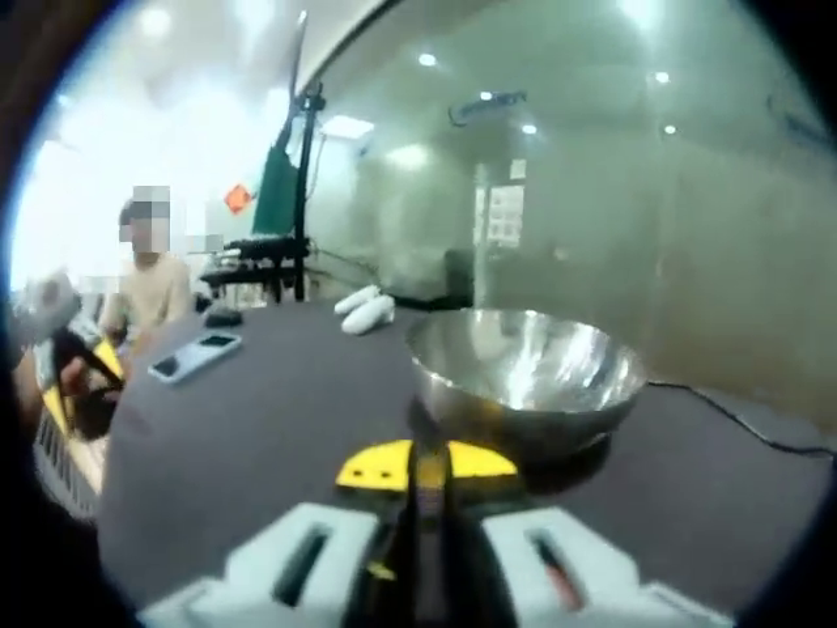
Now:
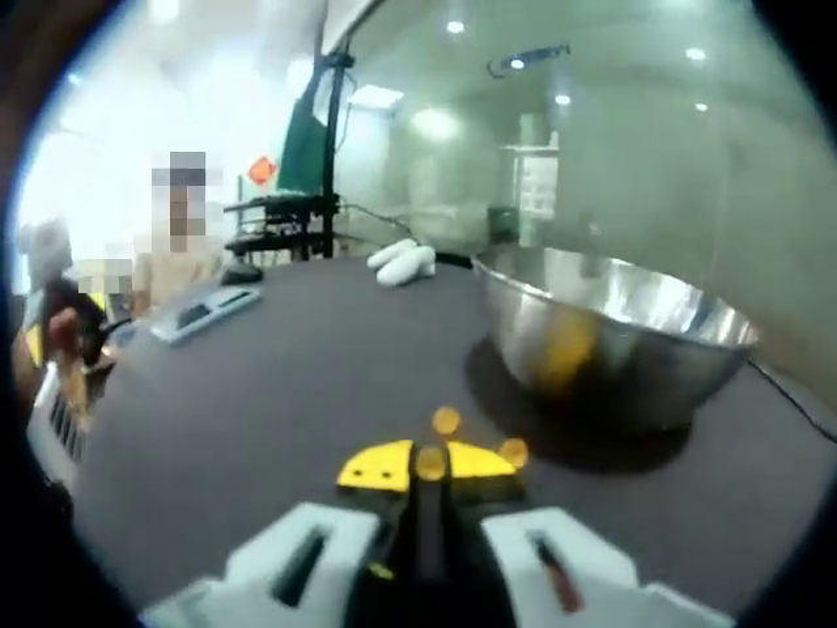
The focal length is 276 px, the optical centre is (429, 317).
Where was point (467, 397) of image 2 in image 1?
[403, 435]
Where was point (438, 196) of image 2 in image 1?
[403, 237]
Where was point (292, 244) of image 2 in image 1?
[265, 278]
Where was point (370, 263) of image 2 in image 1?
[337, 310]
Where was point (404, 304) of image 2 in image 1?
[363, 352]
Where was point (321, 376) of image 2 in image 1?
[296, 418]
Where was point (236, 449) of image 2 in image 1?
[238, 473]
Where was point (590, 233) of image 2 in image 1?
[538, 276]
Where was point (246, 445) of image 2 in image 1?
[246, 470]
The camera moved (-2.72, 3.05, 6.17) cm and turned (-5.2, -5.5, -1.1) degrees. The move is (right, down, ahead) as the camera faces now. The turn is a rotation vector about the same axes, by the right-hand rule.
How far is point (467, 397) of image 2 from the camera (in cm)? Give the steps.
Same point in image 1: (403, 435)
Lens distortion: too large to triangulate
Depth by eye ≈ 17.6 cm
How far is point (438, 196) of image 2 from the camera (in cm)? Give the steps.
Same point in image 1: (403, 237)
Lens distortion: too large to triangulate
Depth by eye ≈ 76.4 cm
